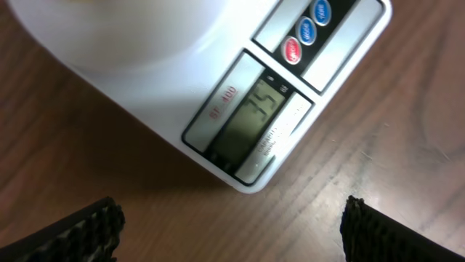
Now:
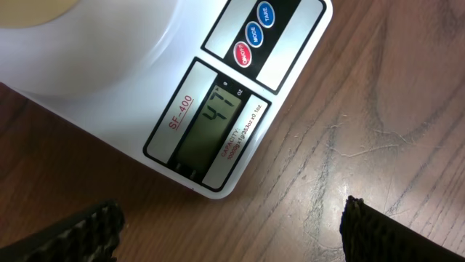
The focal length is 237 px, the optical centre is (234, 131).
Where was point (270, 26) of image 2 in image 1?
[325, 24]
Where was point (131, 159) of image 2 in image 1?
[168, 144]
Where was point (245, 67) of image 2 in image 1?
[293, 64]
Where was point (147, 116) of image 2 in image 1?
[188, 101]
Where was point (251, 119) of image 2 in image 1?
[292, 118]
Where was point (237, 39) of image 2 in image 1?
[289, 34]
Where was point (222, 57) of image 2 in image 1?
[271, 51]
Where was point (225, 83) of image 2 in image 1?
[271, 78]
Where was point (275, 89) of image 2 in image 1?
[320, 89]
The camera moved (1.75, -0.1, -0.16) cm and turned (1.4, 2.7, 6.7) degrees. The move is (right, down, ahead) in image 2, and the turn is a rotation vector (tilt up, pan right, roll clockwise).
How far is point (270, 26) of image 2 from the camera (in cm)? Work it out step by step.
Same point in image 1: (325, 24)
Lens distortion: small
With the camera's turn undone = (325, 24) rotated by (-1.4, -2.7, -6.7) degrees = (299, 24)
Shift in x = 299 - 270 = 29 px
Pixels from centre = 299 - 234 = 65 px
Depth = (focal length · move right - pixels from centre · move ahead) / shift = (237 · 1.75 - 65 · (-0.16)) / 29 = (414.75 - (-10.4)) / 29 = 425.15 / 29 = 14.7 cm
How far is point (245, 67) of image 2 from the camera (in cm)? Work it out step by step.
Same point in image 1: (293, 64)
Lens distortion: small
With the camera's turn undone = (293, 64) rotated by (-1.4, -2.7, -6.7) degrees = (273, 65)
Shift in x = 273 - 245 = 28 px
Pixels from centre = 273 - 234 = 39 px
Depth = (focal length · move right - pixels from centre · move ahead) / shift = (237 · 1.75 - 39 · (-0.16)) / 28 = (414.75 - (-6.24)) / 28 = 420.99 / 28 = 15.0 cm
